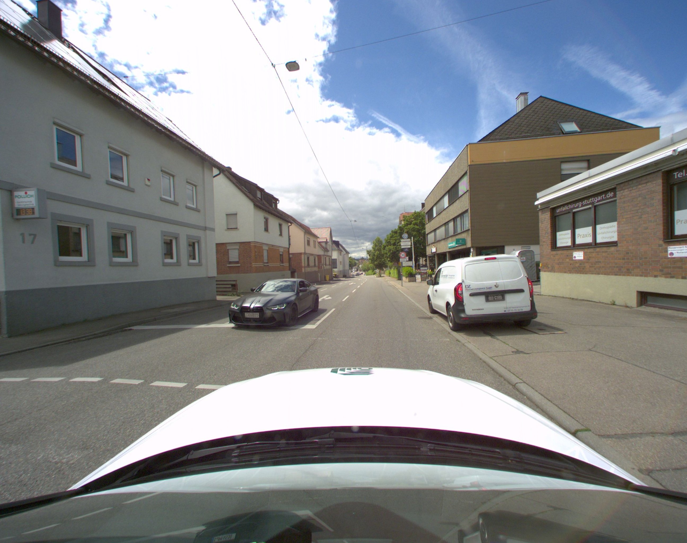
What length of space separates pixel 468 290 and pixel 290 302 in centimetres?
486

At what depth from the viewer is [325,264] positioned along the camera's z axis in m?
52.8

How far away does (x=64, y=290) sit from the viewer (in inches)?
327

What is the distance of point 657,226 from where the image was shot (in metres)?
6.85

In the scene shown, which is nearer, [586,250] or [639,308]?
[639,308]

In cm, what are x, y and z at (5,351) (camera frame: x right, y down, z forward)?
(-786, 186, 590)

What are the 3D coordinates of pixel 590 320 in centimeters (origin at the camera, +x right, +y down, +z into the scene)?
(594, 122, 631)

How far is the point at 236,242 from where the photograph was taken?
21850 mm

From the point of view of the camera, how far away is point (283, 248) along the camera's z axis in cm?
2876

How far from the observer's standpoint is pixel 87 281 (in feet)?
29.7

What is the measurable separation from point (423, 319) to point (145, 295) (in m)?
11.7

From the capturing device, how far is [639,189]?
7.27m

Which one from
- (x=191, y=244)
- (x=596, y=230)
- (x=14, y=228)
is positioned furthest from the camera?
(x=191, y=244)

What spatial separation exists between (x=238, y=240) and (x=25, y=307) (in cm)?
1491

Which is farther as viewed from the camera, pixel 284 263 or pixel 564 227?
pixel 284 263

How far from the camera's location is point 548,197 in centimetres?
1079

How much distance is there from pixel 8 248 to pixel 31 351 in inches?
131

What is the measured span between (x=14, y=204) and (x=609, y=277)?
18066 mm

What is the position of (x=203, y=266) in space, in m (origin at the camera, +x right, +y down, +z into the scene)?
(-8.57, -0.19, 15.24)

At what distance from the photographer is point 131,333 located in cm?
759

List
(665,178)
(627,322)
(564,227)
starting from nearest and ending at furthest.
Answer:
1. (627,322)
2. (665,178)
3. (564,227)

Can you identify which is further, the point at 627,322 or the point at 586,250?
the point at 586,250

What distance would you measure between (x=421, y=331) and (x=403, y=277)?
3062 cm
